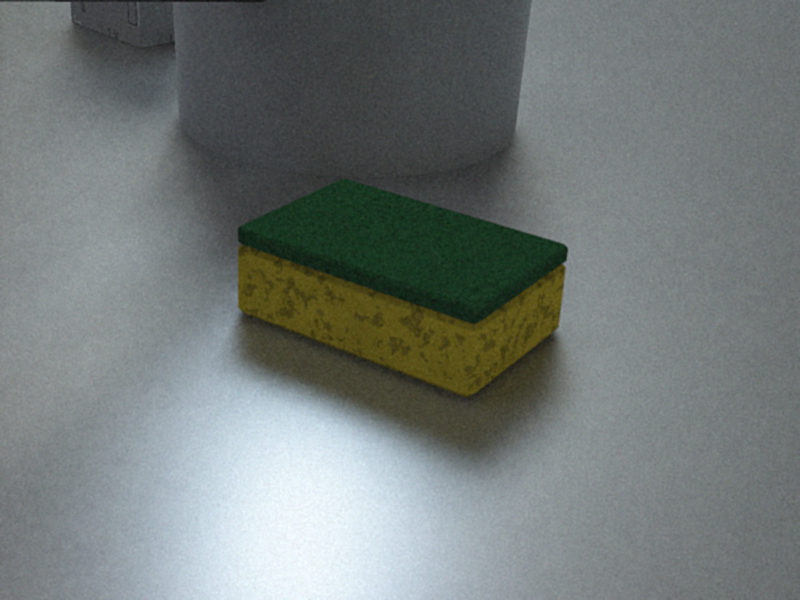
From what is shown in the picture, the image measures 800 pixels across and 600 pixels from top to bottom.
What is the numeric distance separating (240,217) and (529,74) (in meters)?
0.26

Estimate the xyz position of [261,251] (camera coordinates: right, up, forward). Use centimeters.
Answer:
(-4.5, 1.6, 41.3)

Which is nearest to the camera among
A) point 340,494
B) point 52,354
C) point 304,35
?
point 340,494

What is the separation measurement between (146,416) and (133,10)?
39.6cm

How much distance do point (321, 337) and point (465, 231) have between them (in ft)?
0.20

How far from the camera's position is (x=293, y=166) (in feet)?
1.80

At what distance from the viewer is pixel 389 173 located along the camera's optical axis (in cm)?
55.0

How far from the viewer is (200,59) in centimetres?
55.5

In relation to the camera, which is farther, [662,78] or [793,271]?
[662,78]

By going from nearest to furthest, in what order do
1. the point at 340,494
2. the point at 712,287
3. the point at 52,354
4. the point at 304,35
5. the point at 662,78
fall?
the point at 340,494, the point at 52,354, the point at 712,287, the point at 304,35, the point at 662,78

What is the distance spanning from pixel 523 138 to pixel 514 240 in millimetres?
200

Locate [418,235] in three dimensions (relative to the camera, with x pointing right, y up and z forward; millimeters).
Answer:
(6, 21, 415)

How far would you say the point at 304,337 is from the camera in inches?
16.35

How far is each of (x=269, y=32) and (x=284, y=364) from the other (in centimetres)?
18.3

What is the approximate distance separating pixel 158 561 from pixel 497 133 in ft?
1.06

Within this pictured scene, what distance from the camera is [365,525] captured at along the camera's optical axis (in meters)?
0.33

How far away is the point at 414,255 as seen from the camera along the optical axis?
0.40m

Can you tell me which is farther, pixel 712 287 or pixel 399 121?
pixel 399 121

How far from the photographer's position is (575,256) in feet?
1.59

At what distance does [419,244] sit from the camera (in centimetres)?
40.9

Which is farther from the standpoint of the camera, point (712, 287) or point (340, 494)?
point (712, 287)

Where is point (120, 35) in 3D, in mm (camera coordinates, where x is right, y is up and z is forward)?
(-160, 151, 720)

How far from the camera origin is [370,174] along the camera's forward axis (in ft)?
1.80
